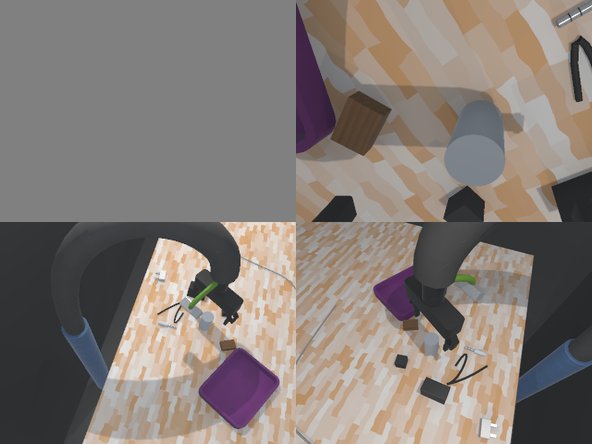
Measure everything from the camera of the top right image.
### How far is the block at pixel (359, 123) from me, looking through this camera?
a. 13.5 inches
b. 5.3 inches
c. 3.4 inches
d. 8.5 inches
d.

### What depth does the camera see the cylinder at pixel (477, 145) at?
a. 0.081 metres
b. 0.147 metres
b.

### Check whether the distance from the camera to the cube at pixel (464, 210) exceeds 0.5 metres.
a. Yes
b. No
b.

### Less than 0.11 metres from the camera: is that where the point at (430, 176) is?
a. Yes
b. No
b.

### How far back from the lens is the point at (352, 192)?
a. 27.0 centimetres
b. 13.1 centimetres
a.

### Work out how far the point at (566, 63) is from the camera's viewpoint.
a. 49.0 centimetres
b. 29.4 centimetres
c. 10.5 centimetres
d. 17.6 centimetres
d.

